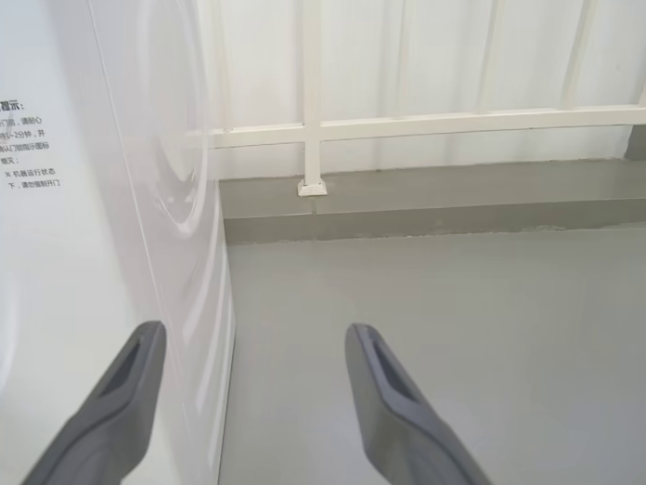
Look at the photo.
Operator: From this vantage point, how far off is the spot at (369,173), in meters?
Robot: 1.242 meters
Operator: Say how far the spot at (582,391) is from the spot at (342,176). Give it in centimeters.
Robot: 72.2 centimeters
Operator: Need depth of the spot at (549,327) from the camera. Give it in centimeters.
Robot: 83.6 centimeters
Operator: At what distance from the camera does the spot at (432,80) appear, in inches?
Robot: 43.2 inches
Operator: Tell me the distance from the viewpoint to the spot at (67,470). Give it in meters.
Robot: 0.061 meters
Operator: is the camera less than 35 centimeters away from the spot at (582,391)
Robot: no
